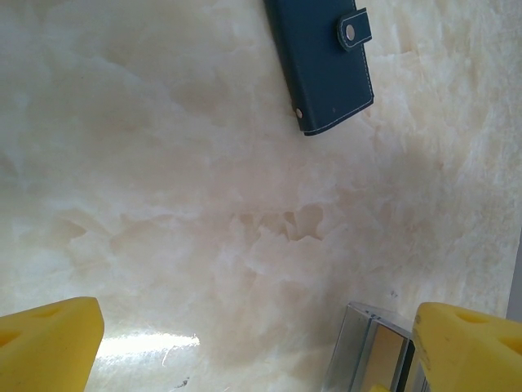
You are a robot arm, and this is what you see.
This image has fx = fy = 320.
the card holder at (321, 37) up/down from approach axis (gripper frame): up: 7.5 cm
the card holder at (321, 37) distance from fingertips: 17.9 cm
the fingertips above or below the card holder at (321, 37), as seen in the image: below
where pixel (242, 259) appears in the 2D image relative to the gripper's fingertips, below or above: above
